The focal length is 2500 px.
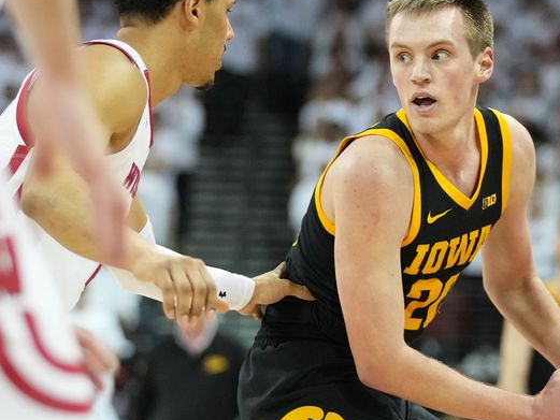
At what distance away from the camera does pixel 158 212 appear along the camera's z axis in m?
25.0

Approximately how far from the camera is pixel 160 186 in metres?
25.2

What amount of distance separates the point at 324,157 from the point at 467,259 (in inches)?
704

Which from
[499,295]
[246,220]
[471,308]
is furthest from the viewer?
[246,220]

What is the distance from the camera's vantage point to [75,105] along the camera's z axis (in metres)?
3.69

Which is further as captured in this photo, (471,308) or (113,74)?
(471,308)

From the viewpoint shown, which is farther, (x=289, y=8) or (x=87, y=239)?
(x=289, y=8)

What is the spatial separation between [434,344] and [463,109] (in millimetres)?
13864

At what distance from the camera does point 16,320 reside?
12.1ft

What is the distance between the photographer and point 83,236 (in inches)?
244

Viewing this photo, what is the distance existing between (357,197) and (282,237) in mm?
20130

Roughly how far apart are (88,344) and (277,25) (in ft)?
90.0

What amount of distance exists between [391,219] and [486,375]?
45.8 feet

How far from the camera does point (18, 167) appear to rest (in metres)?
7.42

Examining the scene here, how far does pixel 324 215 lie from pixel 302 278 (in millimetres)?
341

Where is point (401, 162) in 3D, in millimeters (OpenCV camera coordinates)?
(369, -144, 7582)

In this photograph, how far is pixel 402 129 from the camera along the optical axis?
7875mm

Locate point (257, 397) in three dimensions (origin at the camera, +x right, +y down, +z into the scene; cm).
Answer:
(-7, 61, 810)

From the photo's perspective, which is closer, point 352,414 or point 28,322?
point 28,322

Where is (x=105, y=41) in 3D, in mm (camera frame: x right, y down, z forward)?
(-538, -521, 7716)

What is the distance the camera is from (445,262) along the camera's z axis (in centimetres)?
787

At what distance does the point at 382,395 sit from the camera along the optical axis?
7.89m

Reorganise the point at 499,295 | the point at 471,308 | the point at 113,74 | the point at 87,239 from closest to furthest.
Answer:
the point at 87,239 < the point at 113,74 < the point at 499,295 < the point at 471,308
